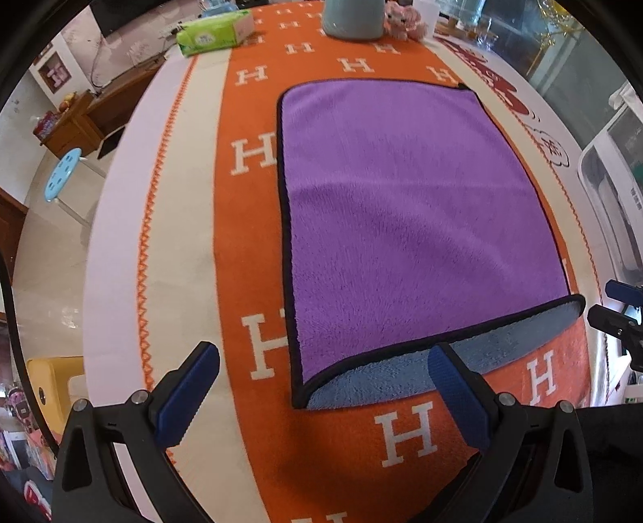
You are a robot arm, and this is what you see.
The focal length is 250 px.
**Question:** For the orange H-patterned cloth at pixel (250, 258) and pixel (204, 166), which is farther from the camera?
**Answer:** pixel (204, 166)

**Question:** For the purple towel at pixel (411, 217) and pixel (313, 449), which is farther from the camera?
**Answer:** purple towel at pixel (411, 217)

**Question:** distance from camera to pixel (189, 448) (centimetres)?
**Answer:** 13.3

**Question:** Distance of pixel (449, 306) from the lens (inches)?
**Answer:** 6.6

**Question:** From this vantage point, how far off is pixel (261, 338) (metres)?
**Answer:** 0.165

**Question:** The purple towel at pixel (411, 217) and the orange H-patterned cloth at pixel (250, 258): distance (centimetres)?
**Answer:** 13.1

